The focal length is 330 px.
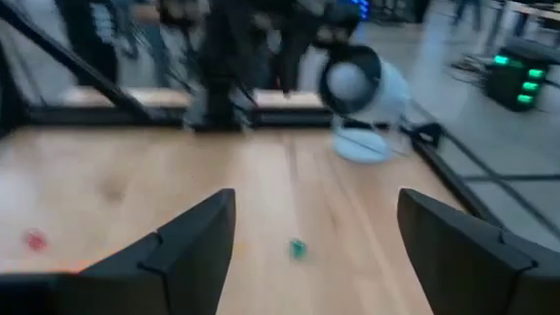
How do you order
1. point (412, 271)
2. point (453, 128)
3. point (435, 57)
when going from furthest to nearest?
point (435, 57) > point (453, 128) > point (412, 271)

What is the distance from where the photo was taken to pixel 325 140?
0.623 m

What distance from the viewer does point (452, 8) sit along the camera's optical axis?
14.752 ft

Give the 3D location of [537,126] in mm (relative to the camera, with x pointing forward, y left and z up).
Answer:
(2623, -2100, 250)

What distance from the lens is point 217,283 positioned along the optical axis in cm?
8.8

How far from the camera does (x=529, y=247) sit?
6.7cm

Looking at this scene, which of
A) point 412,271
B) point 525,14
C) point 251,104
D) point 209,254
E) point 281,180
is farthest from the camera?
point 525,14

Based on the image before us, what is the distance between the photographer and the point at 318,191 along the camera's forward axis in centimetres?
48.9

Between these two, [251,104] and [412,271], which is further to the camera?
[251,104]

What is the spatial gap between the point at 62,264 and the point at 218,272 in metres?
0.354

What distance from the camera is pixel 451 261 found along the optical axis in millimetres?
78

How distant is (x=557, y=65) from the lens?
264.1 centimetres

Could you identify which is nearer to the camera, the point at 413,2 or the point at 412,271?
the point at 412,271

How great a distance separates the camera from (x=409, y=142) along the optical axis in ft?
1.994

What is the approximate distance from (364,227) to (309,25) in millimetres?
261

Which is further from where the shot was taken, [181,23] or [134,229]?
[134,229]

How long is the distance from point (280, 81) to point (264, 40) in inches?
1.48

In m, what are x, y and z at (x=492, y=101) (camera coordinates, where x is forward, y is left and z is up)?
(3.065, -2.016, 0.534)

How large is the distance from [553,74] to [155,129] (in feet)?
11.487

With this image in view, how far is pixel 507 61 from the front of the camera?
9.387 ft

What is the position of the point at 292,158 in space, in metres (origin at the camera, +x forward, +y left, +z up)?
(0.560, -0.022, -0.001)

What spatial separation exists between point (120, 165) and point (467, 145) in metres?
2.368

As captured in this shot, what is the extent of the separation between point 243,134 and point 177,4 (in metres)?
0.339
